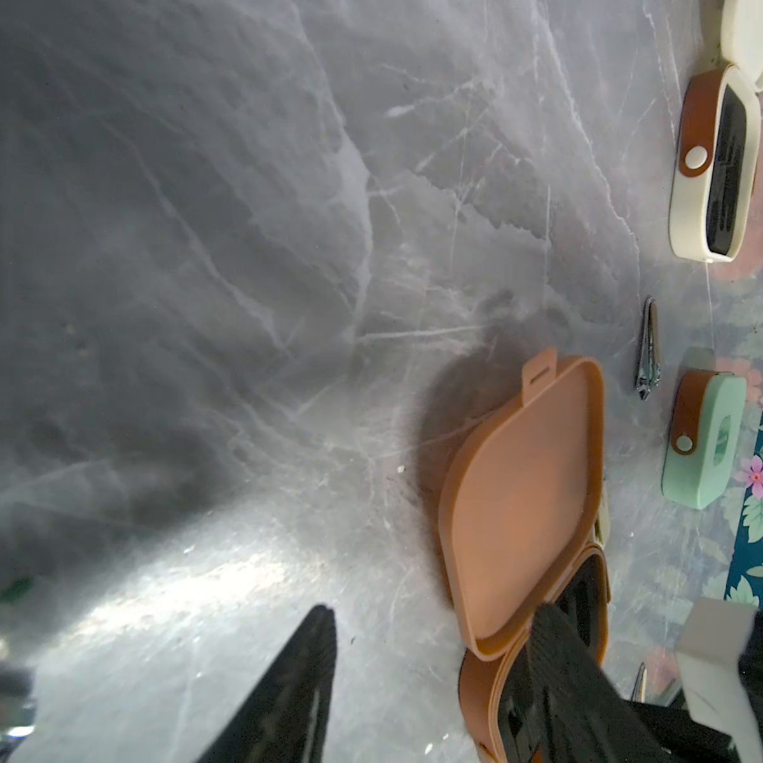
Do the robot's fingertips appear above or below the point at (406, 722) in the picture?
Above.
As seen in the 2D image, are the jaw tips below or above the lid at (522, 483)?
Below.
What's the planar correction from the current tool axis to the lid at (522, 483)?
0.035 metres to the right; 0.031 metres down.
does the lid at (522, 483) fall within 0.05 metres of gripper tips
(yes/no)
No.
